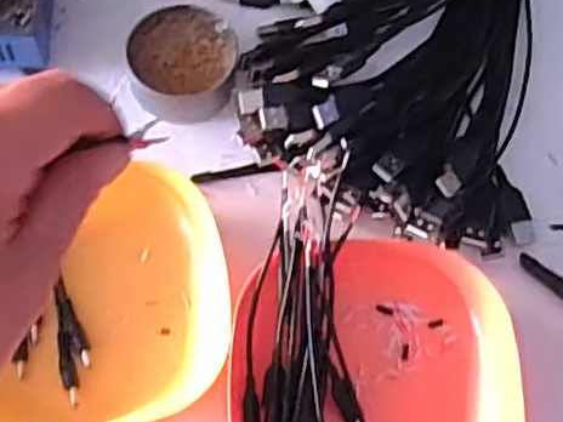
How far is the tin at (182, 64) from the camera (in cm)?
43.5
